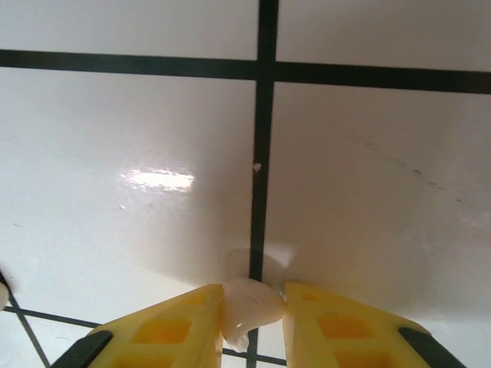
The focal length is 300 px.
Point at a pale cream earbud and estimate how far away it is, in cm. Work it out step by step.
Pixel: (253, 306)
Opposite edges: (224, 287), (260, 326)
Apparent size = √((260 - 224)² + (326 - 287)²) = 53 px
True size ≈ 1.5 cm
Depth = focal length · true size / apparent size = 300 · 1.5 / 53 = 8.5 cm
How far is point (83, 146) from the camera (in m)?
0.079
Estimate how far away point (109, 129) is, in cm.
7.5
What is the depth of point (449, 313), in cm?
8.4
